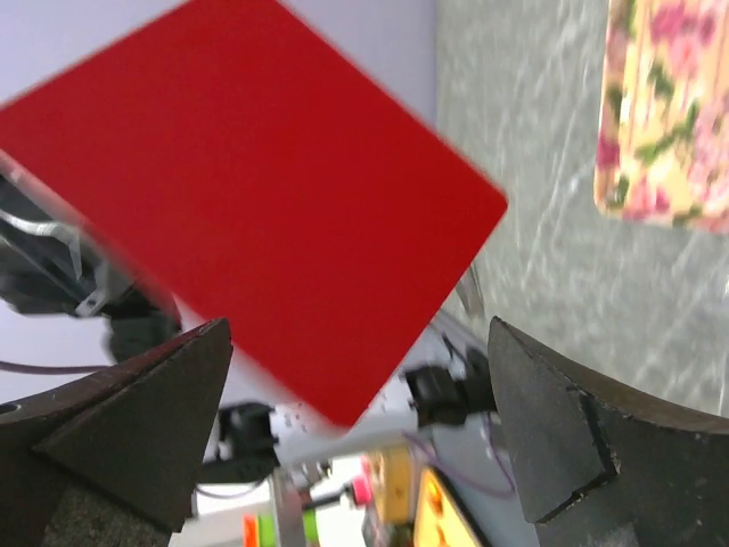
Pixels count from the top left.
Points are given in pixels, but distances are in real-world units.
the spot at (74, 515) distance from the spot at (254, 253):
0.150 meters
closer to viewer the spot at (254, 253) vs the spot at (74, 515):
The spot at (74, 515)
distant one of the spot at (686, 370), the spot at (121, 245):
The spot at (686, 370)
the spot at (510, 400) z-depth:
0.120 meters
